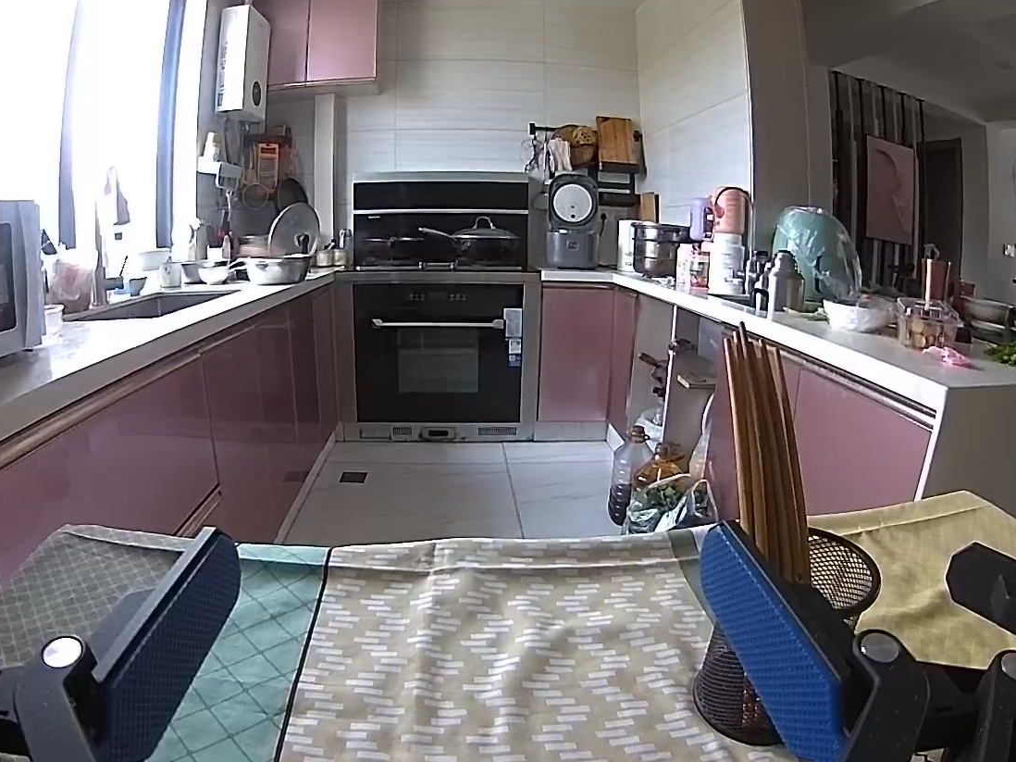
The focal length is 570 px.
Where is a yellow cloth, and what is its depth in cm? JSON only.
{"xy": [911, 544], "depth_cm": 39.2}
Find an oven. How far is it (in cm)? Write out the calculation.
Pixel: (443, 356)
Endpoints: (346, 356), (538, 356)
Size in pixels = 538 - 346 = 192 px
True size ≈ 86.7 cm
Depth = focal length · true size / size in pixels = 570 · 86.7 / 192 = 257.4 cm
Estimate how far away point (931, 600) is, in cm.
31.1
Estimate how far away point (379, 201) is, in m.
2.812
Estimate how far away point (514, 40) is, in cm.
274.2
